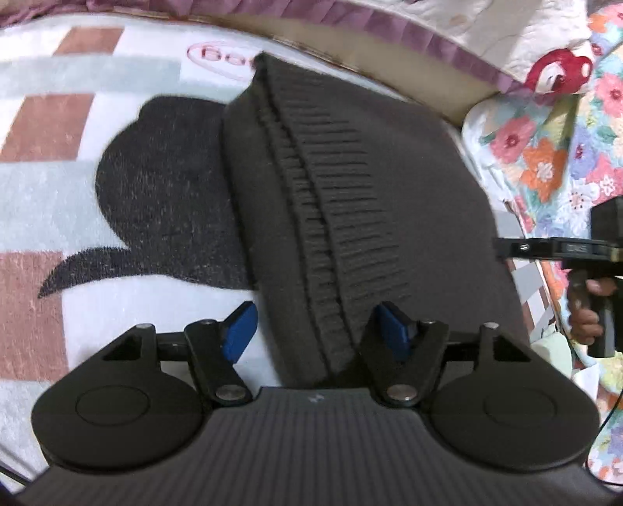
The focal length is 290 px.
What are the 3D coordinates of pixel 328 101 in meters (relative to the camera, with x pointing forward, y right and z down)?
(0.190, 0.010, -0.101)

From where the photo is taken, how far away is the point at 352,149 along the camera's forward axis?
184 millimetres

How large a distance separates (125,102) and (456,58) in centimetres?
53.0

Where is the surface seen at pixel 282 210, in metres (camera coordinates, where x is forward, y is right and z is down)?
(0.156, -0.017, -0.018)

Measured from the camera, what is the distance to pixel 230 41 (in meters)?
0.284

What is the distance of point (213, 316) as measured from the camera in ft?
0.504

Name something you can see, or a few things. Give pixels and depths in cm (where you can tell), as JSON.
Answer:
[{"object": "floral quilt", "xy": [545, 156], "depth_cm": 64.0}, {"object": "checked blanket", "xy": [51, 202]}, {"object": "dark grey knit sweater", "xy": [351, 202], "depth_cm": 16.8}]

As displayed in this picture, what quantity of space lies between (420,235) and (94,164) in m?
0.225

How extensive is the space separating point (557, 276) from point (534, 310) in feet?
0.797

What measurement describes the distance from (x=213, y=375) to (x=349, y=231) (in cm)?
11.2

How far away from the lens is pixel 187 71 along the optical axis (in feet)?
0.737

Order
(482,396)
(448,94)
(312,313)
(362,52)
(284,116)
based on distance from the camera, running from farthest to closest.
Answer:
(448,94) > (362,52) > (284,116) > (312,313) > (482,396)

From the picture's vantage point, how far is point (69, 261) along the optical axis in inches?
4.61

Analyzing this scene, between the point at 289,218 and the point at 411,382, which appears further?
the point at 289,218

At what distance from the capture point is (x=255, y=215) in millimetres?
165

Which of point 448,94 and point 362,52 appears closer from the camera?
point 362,52

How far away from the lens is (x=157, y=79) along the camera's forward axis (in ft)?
0.661

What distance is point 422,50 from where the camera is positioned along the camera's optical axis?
0.396m
